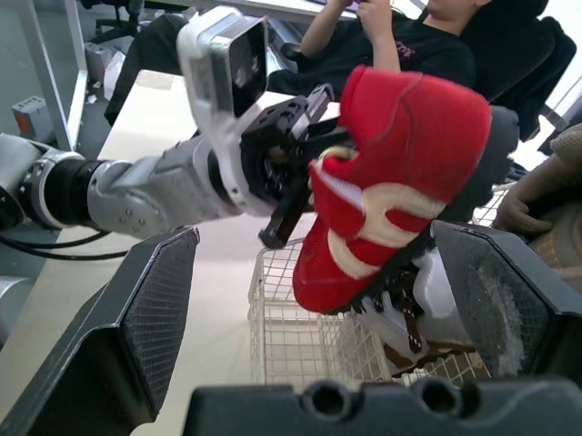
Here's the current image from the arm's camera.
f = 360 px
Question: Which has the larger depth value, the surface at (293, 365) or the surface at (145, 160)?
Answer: the surface at (293, 365)

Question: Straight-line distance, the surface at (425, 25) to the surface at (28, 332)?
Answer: 1053 millimeters

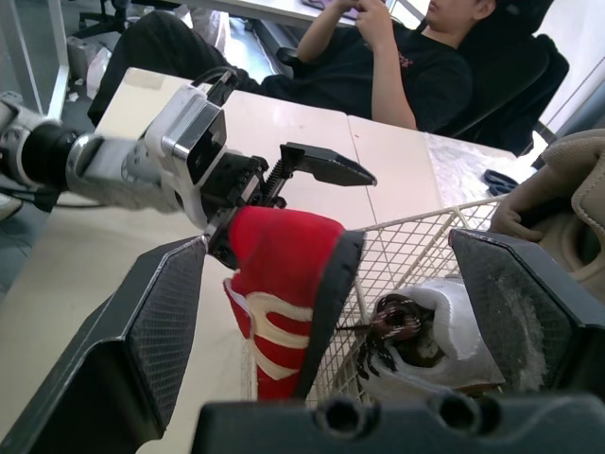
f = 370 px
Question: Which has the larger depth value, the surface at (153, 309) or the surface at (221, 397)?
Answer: the surface at (221, 397)

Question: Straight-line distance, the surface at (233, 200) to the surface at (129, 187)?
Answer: 121 millimeters

